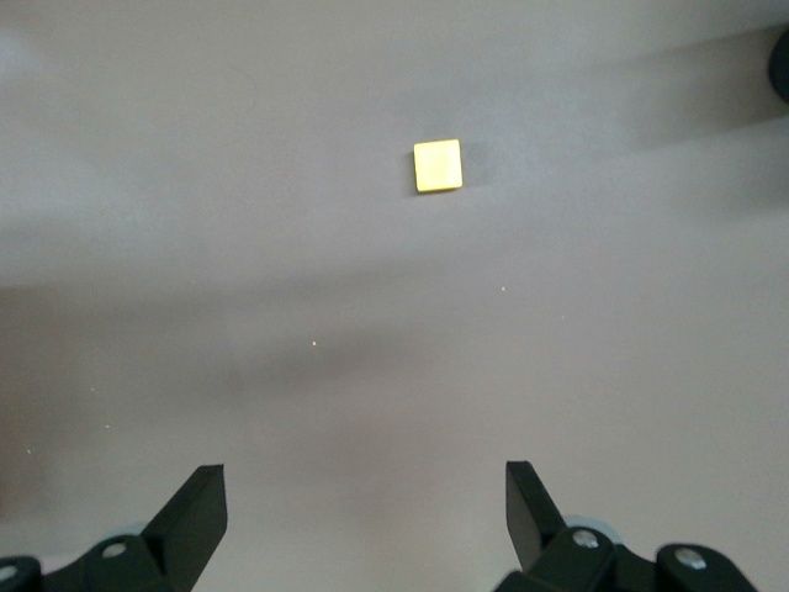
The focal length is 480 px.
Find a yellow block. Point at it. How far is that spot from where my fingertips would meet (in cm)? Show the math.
Where the fingertips would meet: pixel (366, 471), depth: about 16.4 cm
Yellow block: pixel (437, 159), depth: about 52.5 cm
Forward = object depth - fingertip depth = 52.5 - 16.4 = 36.1 cm
Right of the fingertips: about 5.4 cm
Down from the fingertips: about -21.2 cm
Distance = sqrt(forward^2 + right^2 + down^2) = sqrt(36.1^2 + 5.4^2 + (-21.2)^2) = 42.2 cm
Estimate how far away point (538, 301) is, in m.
0.58
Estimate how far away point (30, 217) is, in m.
0.60
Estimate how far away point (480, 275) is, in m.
0.58
